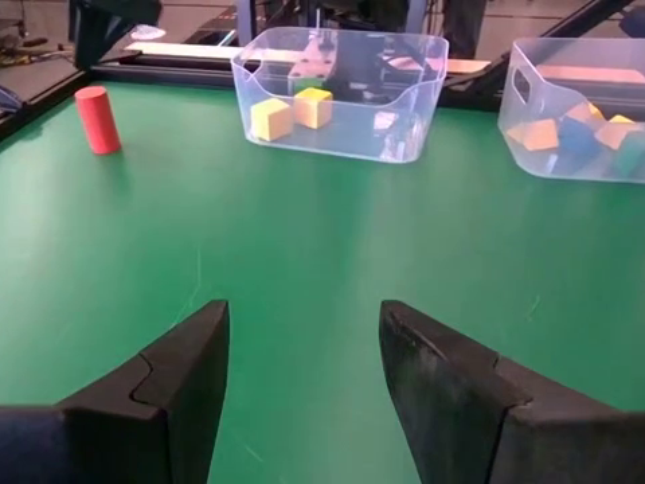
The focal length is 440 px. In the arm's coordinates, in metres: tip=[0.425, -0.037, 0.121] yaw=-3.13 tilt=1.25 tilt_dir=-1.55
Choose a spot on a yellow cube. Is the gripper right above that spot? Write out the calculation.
Yellow cube: pixel (312, 101)
Where the gripper would land: below the image
Offset right in the image ≈ 0.026 m
Offset up in the image ≈ 0.316 m
Image right, in the arm's axes = (cos(yaw), sin(yaw)) = (cos(-3.13), sin(-3.13)) = (-1.000, -0.012)
Image up, in the arm's axes = (-sin(yaw), cos(yaw)) = (0.012, -1.000)
Move = offset right × image right + offset up × image up = 0.026 × (-1.000, -0.012) + 0.316 × (0.012, -1.000) = (-0.022, -0.316) m
New position = tip + move = (0.425, -0.037) + (-0.022, -0.316) = (0.403, -0.353) m
Distance to move = √((-0.022)² + (-0.316)²) = 0.317 m
Lined up (within 0.02 m)? 0.317 ≥ 0.02, so no
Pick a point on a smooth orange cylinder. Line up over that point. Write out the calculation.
Smooth orange cylinder: pixel (92, 96)
Where the gripper would land: below the image
Offset right in the image ≈ -0.183 m
Offset up in the image ≈ 0.338 m
Image right, in the arm's axes = (cos(yaw), sin(yaw)) = (cos(-3.13), sin(-3.13)) = (-1.000, -0.012)
Image up, in the arm's axes = (-sin(yaw), cos(yaw)) = (0.012, -1.000)
Move = offset right × image right + offset up × image up = -0.183 × (-1.000, -0.012) + 0.338 × (0.012, -1.000) = (0.187, -0.336) m
New position = tip + move = (0.425, -0.037) + (0.187, -0.336) = (0.612, -0.373) m
Distance to move = √(0.187² + (-0.336)²) = 0.385 m
Already lined up (within 0.02 m)? 0.385 ≥ 0.02, so no
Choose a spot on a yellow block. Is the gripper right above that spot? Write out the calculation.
Yellow block: pixel (270, 112)
Where the gripper would land: below the image
Offset right in the image ≈ -0.012 m
Offset up in the image ≈ 0.329 m
Image right, in the arm's axes = (cos(yaw), sin(yaw)) = (cos(-3.13), sin(-3.13)) = (-1.000, -0.012)
Image up, in the arm's axes = (-sin(yaw), cos(yaw)) = (0.012, -1.000)
Move = offset right × image right + offset up × image up = -0.012 × (-1.000, -0.012) + 0.329 × (0.012, -1.000) = (0.016, -0.329) m
New position = tip + move = (0.425, -0.037) + (0.016, -0.329) = (0.441, -0.366) m
Distance to move = √(0.016² + (-0.329)²) = 0.329 m
Lined up (within 0.02 m)? 0.329 ≥ 0.02, so no
